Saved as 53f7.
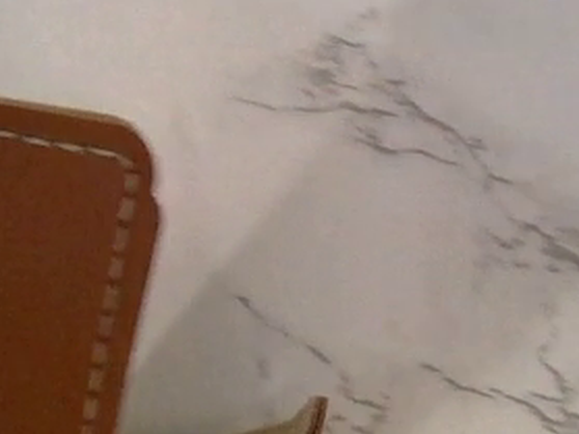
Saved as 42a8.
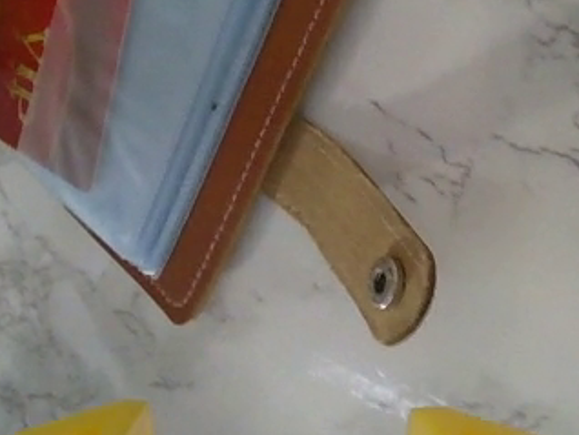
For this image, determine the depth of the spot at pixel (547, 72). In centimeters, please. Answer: Approximately 13.3 cm
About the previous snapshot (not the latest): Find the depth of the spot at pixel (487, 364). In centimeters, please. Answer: Approximately 11.1 cm
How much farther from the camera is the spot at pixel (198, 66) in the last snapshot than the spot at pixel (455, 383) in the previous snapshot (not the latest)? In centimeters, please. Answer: 5.6 cm
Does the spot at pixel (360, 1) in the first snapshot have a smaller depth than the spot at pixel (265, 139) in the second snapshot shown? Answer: Yes
